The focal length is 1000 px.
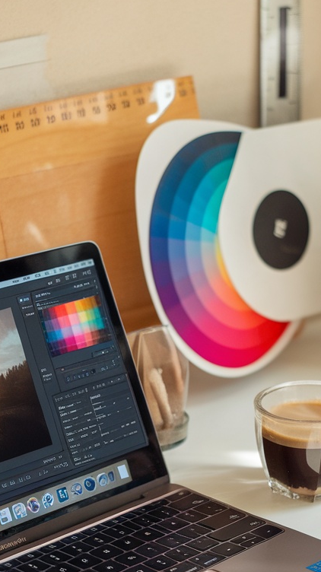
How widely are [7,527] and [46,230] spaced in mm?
353

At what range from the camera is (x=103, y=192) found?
110 cm

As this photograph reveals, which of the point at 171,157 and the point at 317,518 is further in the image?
the point at 171,157

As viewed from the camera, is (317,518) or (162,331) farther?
(162,331)

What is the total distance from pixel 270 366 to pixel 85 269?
0.37m

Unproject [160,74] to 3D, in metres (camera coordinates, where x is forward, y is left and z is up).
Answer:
(1.17, 0.00, 0.24)

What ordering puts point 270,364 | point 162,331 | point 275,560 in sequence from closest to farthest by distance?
point 275,560 → point 162,331 → point 270,364

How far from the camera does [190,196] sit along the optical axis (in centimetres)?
112

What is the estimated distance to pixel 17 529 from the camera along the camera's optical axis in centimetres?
81

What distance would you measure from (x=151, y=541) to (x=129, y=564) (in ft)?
0.12

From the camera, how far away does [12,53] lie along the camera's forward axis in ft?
3.39

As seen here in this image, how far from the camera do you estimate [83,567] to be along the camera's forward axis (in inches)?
30.1

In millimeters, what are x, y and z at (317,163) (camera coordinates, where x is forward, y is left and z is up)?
(1233, -193, 150)

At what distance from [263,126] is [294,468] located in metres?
0.56

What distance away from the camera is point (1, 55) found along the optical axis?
3.36ft

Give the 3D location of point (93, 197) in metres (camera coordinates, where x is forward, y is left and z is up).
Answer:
(1.09, 0.07, 0.10)

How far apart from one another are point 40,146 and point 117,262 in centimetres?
16

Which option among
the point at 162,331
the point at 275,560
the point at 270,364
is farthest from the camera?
the point at 270,364

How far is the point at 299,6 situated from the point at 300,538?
0.74 metres

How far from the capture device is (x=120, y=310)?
112 cm

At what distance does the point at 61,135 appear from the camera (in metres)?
1.06

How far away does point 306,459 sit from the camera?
33.8 inches

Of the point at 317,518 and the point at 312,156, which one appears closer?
the point at 317,518
